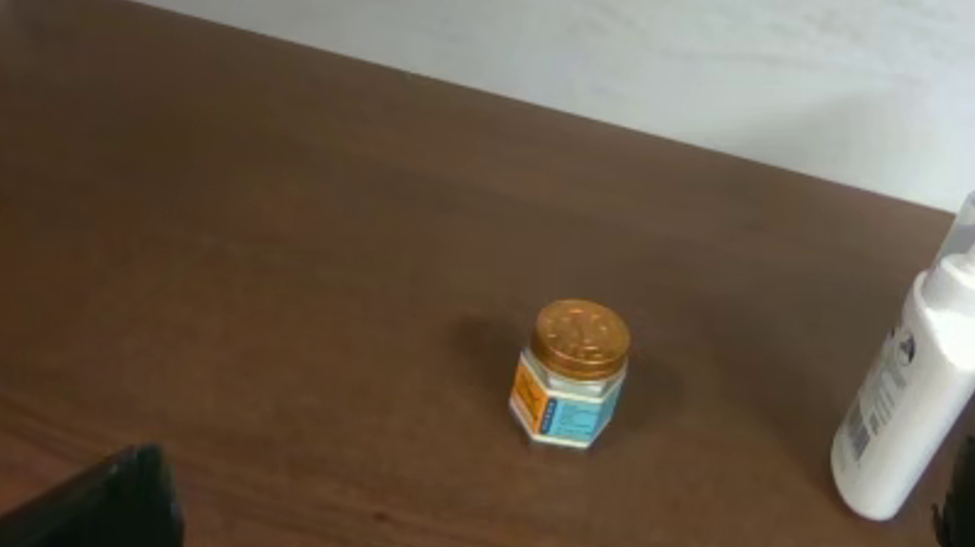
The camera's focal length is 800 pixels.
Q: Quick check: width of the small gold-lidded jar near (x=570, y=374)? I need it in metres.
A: 0.041 metres.
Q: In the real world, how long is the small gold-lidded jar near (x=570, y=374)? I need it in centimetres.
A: 5.9 centimetres.
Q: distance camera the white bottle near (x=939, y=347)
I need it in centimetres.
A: 28.1 centimetres.
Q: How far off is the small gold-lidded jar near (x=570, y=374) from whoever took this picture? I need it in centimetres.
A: 30.2 centimetres.
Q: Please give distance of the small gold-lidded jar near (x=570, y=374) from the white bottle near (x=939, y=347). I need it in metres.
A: 0.134 metres.
